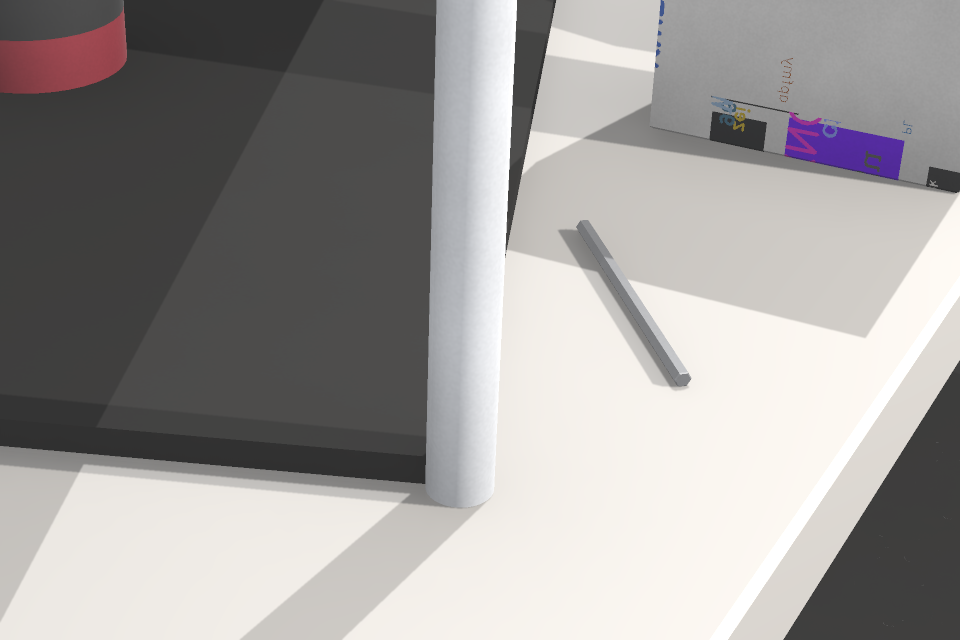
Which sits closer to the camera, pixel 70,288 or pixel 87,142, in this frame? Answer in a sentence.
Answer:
Pixel 70,288 is closer.
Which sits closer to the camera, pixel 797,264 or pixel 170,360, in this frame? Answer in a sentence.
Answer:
Pixel 170,360 is closer.
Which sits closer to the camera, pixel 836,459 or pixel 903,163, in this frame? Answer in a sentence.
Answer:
Pixel 836,459 is closer.
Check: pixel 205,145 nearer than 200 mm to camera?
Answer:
nope
